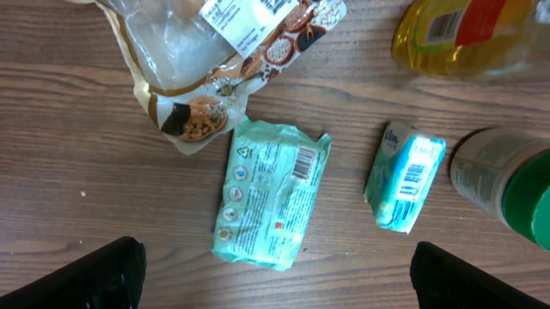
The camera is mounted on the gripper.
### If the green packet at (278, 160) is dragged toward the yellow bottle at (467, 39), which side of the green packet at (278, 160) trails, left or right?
left

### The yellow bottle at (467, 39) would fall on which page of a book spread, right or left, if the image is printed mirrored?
left

